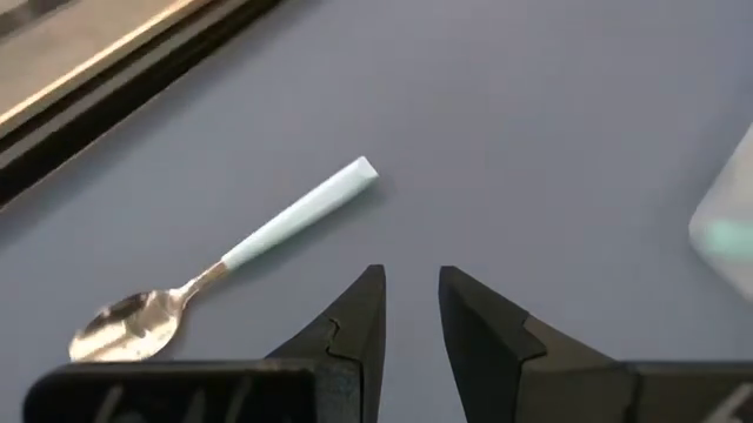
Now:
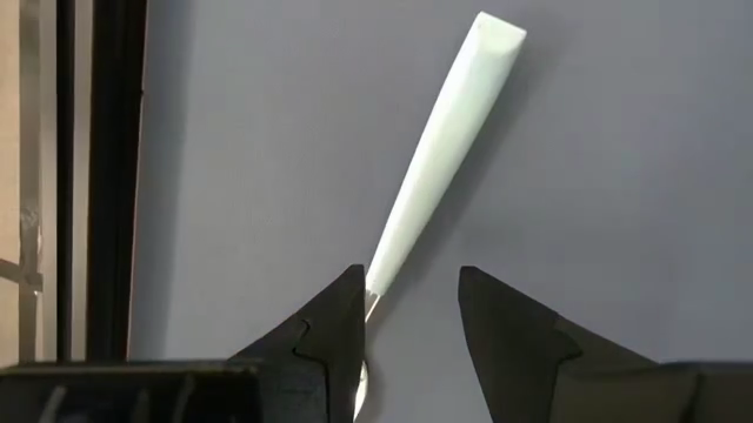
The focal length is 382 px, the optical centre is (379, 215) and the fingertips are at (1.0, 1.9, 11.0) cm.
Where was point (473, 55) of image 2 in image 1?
[349, 173]
